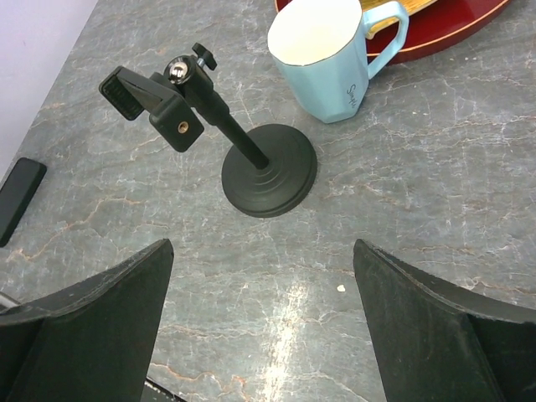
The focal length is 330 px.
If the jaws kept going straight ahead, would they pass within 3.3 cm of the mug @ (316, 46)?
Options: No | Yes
No
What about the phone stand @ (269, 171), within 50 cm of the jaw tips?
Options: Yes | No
Yes
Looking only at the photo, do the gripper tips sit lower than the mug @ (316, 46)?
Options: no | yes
yes
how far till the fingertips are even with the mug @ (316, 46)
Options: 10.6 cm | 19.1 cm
19.1 cm
